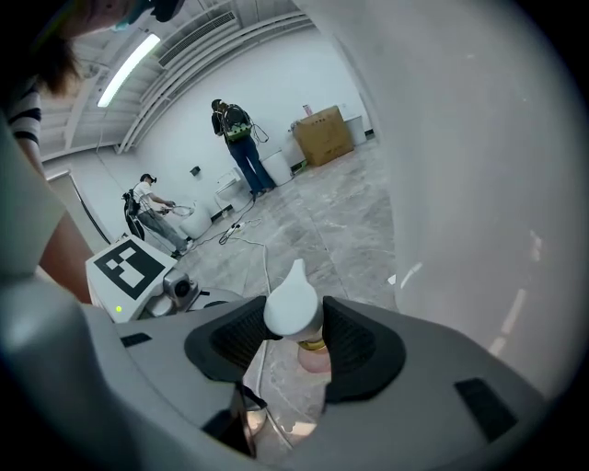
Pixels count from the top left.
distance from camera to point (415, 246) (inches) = 6
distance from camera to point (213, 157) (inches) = 85
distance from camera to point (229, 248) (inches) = 41
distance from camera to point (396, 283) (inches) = 10
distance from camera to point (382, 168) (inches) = 33
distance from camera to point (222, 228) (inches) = 67
